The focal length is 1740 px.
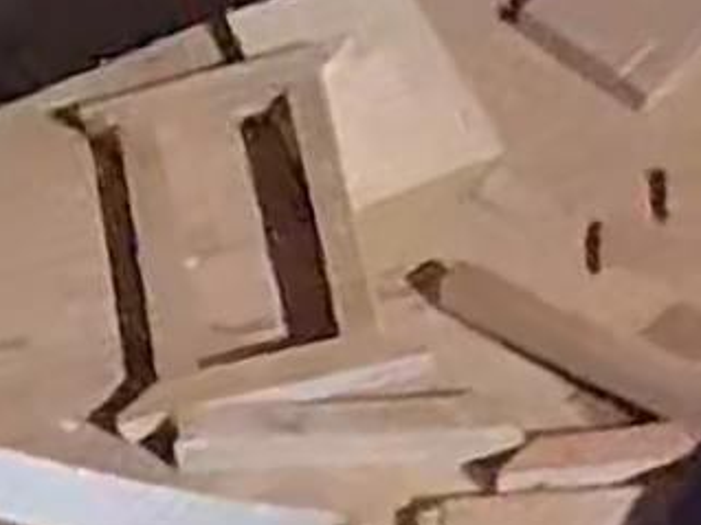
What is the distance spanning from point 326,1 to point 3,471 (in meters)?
0.279

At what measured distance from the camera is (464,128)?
83.5 centimetres

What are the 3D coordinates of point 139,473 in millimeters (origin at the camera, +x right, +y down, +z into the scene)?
(-91, 91, 750)

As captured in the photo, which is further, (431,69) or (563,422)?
(431,69)

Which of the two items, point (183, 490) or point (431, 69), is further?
point (431, 69)

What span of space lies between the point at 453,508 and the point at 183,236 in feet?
0.579

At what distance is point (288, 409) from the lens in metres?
0.755

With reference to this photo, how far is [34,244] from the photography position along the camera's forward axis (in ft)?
2.651

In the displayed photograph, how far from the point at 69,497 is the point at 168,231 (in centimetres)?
13.5

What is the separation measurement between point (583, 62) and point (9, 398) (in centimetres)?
32.3

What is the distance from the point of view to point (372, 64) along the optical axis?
838 millimetres

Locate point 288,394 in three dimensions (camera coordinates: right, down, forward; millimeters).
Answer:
(-27, 57, 756)

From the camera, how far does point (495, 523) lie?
743 millimetres

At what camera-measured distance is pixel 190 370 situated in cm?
77.4

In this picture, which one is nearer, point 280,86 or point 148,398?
point 148,398

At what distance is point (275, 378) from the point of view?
0.758 meters

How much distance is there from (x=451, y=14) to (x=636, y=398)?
8.50 inches

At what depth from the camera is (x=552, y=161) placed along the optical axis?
834 mm

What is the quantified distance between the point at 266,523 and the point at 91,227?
7.26 inches

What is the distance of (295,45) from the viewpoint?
2.756 feet

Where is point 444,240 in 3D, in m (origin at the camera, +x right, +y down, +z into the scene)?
(0.044, -0.010, 0.811)
